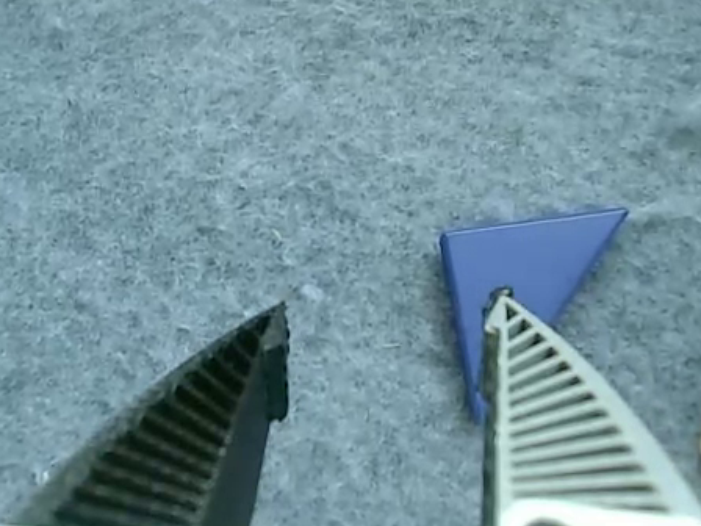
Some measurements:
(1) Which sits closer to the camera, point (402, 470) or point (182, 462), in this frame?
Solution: point (182, 462)
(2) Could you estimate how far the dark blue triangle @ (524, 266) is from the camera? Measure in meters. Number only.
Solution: 0.174
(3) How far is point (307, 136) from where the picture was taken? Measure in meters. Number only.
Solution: 0.197
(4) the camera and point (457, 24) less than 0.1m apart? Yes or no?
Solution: no
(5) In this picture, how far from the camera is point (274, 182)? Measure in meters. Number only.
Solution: 0.194
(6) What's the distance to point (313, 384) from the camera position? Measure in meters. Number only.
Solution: 0.178
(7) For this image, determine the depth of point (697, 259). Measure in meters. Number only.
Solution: 0.181
